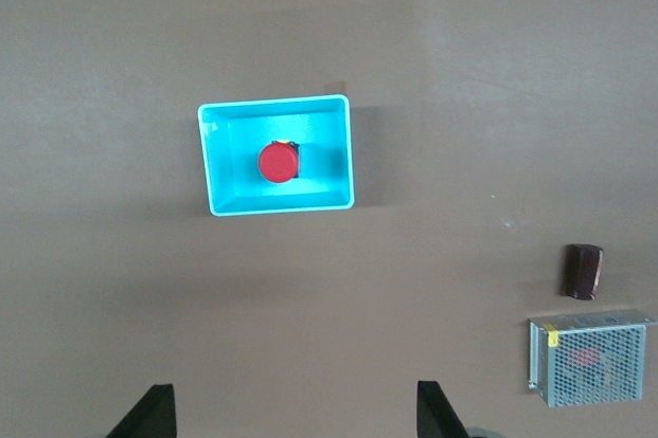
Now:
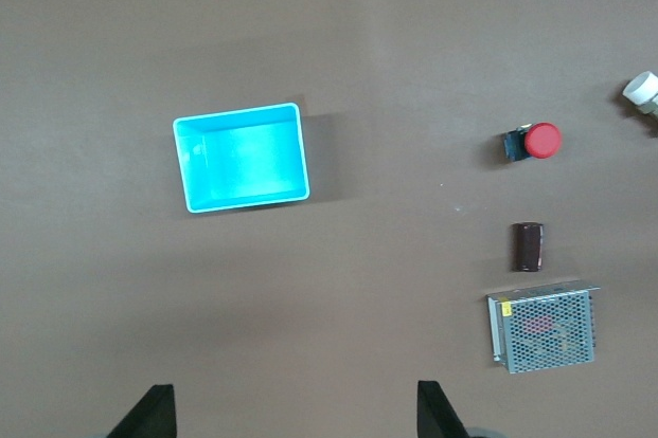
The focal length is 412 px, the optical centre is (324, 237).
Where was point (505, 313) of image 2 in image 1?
[552, 343]
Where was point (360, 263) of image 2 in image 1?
[395, 277]
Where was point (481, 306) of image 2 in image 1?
[522, 329]
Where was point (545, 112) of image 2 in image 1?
[620, 122]
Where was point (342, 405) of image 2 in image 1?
[361, 425]
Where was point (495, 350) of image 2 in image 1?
[531, 377]
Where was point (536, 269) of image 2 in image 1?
[589, 296]
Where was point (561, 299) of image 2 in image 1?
[614, 332]
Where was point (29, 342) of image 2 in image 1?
[17, 341]
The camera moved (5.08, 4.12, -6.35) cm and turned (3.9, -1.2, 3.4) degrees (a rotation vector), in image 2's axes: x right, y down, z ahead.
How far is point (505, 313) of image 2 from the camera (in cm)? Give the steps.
Same point in image 1: (552, 343)
Lens distortion: small
Without the rotation = (552, 343) rotated by (-3.9, 1.2, -3.4) degrees = (575, 360)
Parallax in x = 575 - 505 = 70 px
Pixels from centre = 575 - 324 = 251 px
Depth = (focal length * move right - pixels from centre * move ahead) / parallax = (412 * 5.08 - 251 * (-6.35)) / 70 = (2092.96 - (-1593.85)) / 70 = 3686.81 / 70 = 52.7 cm
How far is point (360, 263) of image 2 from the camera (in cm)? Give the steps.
Same point in image 1: (395, 277)
Lens distortion: small
Without the rotation = (395, 277) rotated by (-3.9, 1.2, -3.4) degrees = (408, 301)
Parallax in x = 408 - 360 = 48 px
Pixels from centre = 408 - 324 = 84 px
Depth = (focal length * move right - pixels from centre * move ahead) / parallax = (412 * 5.08 - 84 * (-6.35)) / 48 = (2092.96 - (-533.4)) / 48 = 2626.36 / 48 = 54.7 cm
